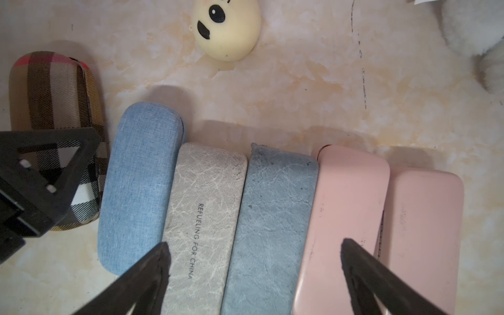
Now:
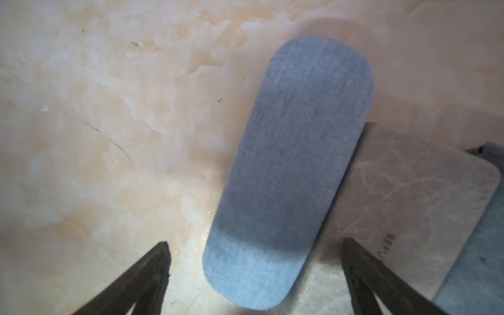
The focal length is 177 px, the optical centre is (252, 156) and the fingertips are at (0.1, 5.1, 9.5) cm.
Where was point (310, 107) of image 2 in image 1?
[139, 140]
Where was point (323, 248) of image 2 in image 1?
[167, 221]
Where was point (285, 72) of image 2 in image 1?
[126, 123]
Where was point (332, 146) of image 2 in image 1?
[156, 159]
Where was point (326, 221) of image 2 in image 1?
[168, 204]
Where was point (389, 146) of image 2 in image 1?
[188, 154]
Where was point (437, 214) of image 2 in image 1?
[221, 186]
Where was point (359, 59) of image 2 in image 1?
[164, 112]
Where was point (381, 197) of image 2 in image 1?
[191, 183]
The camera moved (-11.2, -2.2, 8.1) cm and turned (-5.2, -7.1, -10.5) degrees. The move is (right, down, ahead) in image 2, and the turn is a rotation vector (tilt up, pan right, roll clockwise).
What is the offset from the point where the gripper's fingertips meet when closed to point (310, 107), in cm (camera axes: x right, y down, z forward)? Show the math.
Same point in image 1: (139, 140)
Lens distortion: small
With the camera's turn undone = (139, 140) rotated by (5.2, 7.1, 10.5) degrees = (172, 108)
Shift in x = 172 - 310 = -138 px
Pixels from centre = 172 - 252 = -80 px
Depth = (focal length · move right - pixels from centre · move ahead) / shift = (177 · (-11.2) - (-80) · 8.1) / (-138) = (-1982.4 - (-648)) / (-138) = -1334.4 / (-138) = 9.7 cm
Right of the camera ≈ 3.2 cm
Down from the camera ≈ -2.5 cm
Offset = (right, down, depth) - fingertips = (3.2, -2.5, 9.7) - (0.1, 5.1, 9.5) = (3.1, -7.6, 0.2) cm
Would closing now pinch that exact spot? no
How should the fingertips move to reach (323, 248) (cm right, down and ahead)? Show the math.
Same point in image 1: (167, 221)
Lens distortion: small
With the camera's turn undone = (167, 221) rotated by (5.2, 7.1, 10.5) degrees = (186, 187)
Shift in x = 186 - 323 = -137 px
Pixels from centre = 186 - 252 = -66 px
Depth = (focal length · move right - pixels from centre · move ahead) / shift = (177 · (-11.2) - (-66) · 8.1) / (-137) = (-1982.4 - (-534.6)) / (-137) = -1447.8 / (-137) = 10.6 cm
Right of the camera ≈ 4.2 cm
Down from the camera ≈ 5.1 cm
Offset = (right, down, depth) - fingertips = (4.2, 5.1, 10.6) - (0.1, 5.1, 9.5) = (4.1, 0.0, 1.1) cm
Would closing now pinch that exact spot? maybe
